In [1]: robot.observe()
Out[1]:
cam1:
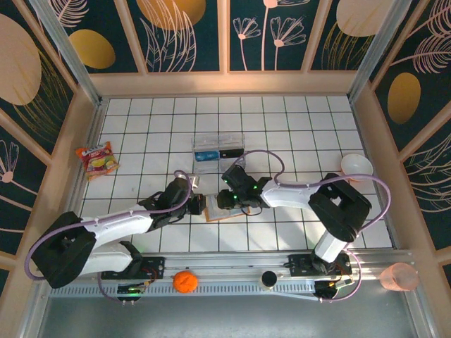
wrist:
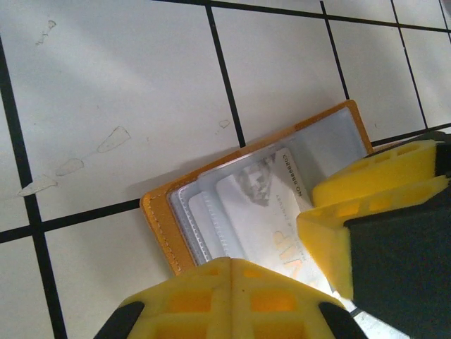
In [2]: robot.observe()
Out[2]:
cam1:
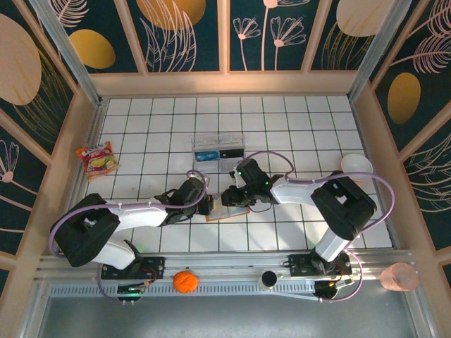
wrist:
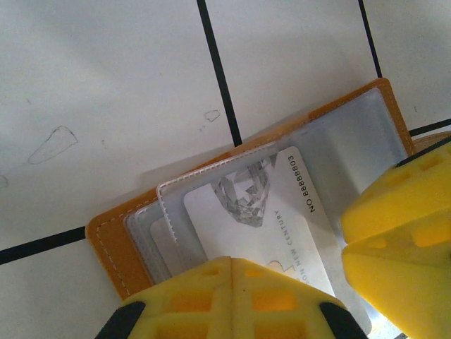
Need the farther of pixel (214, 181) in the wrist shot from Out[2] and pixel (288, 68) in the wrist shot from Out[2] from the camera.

pixel (288, 68) in the wrist shot from Out[2]

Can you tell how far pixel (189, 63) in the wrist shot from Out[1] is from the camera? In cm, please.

around 14.5 cm

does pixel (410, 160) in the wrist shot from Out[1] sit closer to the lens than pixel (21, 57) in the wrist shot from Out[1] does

no

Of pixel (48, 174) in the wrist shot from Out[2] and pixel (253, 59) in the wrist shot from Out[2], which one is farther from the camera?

pixel (253, 59) in the wrist shot from Out[2]

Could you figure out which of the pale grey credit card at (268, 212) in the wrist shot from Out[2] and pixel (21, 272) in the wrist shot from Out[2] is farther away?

the pale grey credit card at (268, 212) in the wrist shot from Out[2]

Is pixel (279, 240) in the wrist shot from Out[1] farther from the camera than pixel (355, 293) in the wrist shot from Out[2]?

yes

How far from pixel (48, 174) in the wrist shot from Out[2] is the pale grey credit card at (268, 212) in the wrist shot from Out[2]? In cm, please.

around 7.6 cm

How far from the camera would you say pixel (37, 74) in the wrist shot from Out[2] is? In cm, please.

around 8.8 cm

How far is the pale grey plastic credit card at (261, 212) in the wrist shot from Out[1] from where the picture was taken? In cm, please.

around 13.9 cm

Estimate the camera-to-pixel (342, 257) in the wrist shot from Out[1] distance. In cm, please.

around 10.4 cm

